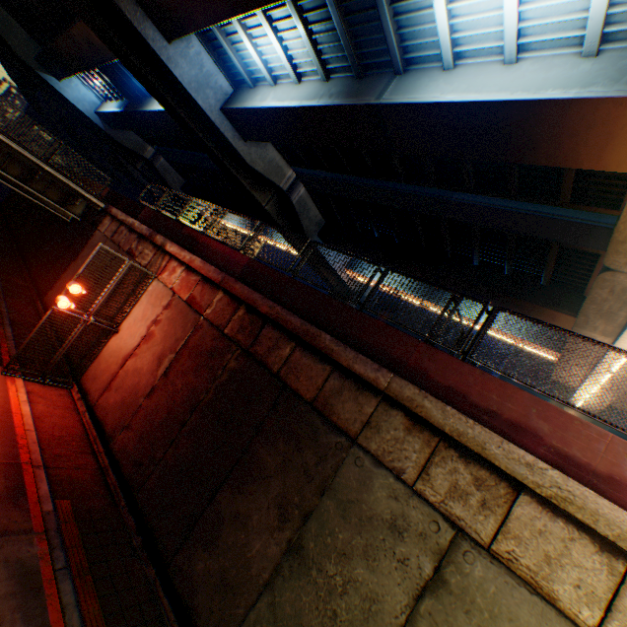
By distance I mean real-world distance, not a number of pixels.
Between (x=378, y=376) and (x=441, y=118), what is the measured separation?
8511mm

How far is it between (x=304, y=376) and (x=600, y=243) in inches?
537

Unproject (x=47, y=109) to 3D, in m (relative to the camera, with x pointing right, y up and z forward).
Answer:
(-46.12, 35.22, 54.82)

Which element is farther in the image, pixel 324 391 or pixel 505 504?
pixel 324 391

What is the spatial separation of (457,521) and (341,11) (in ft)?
45.9

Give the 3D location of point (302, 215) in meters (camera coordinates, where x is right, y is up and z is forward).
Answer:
(-0.89, 7.40, 23.90)

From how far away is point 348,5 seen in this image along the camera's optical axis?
10.0m

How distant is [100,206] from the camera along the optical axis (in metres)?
17.5

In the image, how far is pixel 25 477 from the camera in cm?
698

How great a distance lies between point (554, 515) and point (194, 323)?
9.10 metres

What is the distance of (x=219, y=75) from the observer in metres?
16.4

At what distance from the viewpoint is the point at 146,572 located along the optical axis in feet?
21.9

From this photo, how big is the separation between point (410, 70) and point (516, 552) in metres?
12.9

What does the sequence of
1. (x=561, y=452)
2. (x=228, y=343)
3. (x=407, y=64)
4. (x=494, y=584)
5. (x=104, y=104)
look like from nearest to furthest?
(x=494, y=584) → (x=561, y=452) → (x=228, y=343) → (x=407, y=64) → (x=104, y=104)

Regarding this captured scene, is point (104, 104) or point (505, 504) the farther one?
point (104, 104)

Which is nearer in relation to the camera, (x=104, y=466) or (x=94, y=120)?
(x=104, y=466)

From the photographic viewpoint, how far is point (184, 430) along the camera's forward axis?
807cm

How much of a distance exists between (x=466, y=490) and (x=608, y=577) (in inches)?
65.0

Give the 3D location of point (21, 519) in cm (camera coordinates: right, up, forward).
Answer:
(-568, -400, 613)

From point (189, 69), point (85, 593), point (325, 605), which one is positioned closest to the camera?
point (325, 605)

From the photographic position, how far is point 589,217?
43.3 ft

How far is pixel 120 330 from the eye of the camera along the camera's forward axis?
38.0 feet

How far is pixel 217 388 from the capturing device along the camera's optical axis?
8127 millimetres
